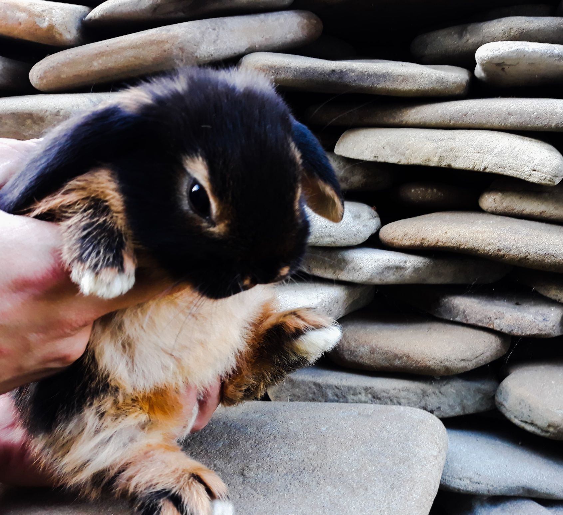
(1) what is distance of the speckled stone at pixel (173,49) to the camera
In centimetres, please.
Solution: Roughly 52.7 centimetres.
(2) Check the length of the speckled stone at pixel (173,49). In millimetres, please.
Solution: Roughly 220 millimetres.
